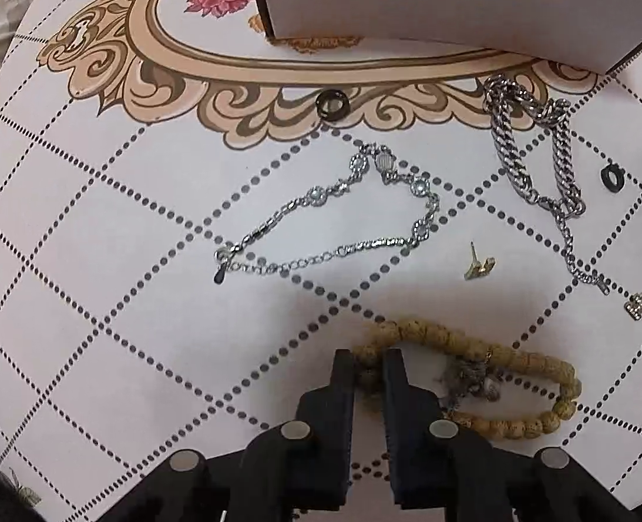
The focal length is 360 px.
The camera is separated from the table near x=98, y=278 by 137mm.
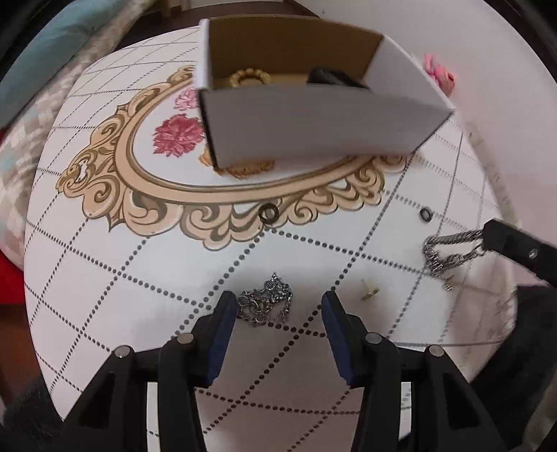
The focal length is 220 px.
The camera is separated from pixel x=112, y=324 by 107mm.
